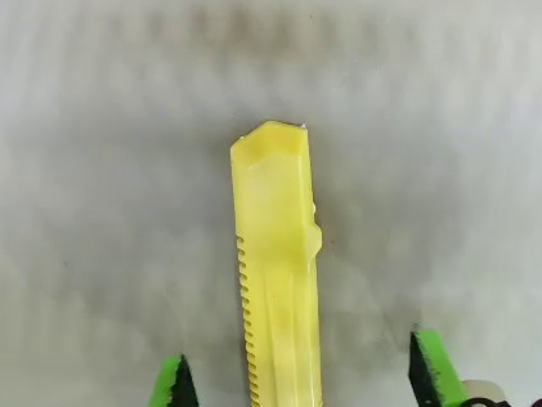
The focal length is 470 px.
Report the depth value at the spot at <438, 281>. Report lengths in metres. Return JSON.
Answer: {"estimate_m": 0.147}
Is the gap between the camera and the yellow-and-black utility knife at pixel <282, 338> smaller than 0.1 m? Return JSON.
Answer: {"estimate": false}
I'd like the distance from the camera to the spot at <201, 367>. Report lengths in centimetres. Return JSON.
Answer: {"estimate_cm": 15.8}
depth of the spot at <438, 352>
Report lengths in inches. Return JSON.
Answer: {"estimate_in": 4.8}
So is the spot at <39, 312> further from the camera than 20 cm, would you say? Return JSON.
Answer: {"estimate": false}
